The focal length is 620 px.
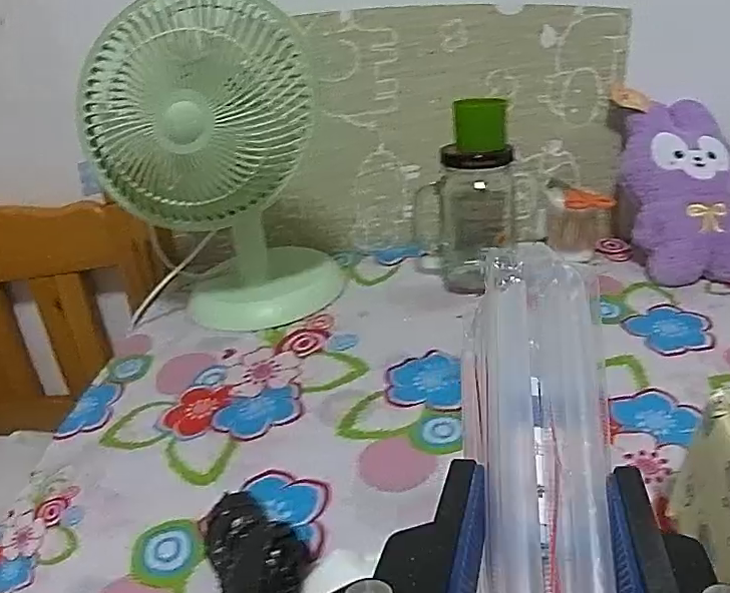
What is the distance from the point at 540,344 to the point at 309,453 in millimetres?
316

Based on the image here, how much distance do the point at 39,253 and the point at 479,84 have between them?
60.5 cm

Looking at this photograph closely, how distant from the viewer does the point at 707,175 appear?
56.1cm

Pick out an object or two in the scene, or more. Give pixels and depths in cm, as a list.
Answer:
- flower-print table [293, 393]: 49.1 cm

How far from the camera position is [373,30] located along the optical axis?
64.8 cm

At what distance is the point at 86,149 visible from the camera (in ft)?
1.662

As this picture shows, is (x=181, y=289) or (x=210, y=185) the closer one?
(x=210, y=185)

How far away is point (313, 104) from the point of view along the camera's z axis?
1.637ft

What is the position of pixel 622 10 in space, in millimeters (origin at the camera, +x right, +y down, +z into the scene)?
(271, -331, 603)

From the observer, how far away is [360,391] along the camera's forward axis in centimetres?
48.0

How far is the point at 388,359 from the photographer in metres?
0.518

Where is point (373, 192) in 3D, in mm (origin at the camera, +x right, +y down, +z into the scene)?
(8, -121, 725)

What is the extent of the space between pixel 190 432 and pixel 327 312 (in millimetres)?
203

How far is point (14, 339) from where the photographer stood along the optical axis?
2.734ft

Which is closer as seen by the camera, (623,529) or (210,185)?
(623,529)

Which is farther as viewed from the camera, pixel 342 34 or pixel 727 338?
pixel 342 34

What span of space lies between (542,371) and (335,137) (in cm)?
61.5

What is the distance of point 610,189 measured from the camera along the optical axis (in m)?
0.693
